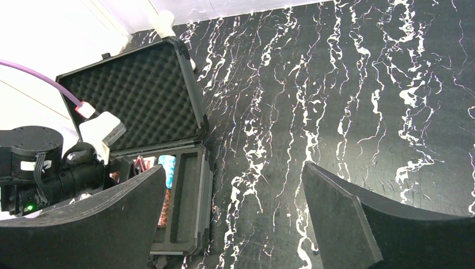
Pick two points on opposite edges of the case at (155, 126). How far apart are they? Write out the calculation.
True size ≈ 38.5 cm
Opposite edges: (117, 56), (209, 224)
Size in pixels = √((209 - 117)² + (224 - 56)²) = 192 px
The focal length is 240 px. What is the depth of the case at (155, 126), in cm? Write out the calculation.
Distance from the camera = focal length × true size / size in pixels = 240 × 38.5 / 192 = 48.1 cm
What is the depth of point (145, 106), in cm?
53.8
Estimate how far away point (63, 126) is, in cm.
74.7
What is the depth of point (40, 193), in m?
0.306
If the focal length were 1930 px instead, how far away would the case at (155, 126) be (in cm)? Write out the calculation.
Distance from the camera = focal length × true size / size in pixels = 1930 × 38.5 / 192 = 387.0 cm
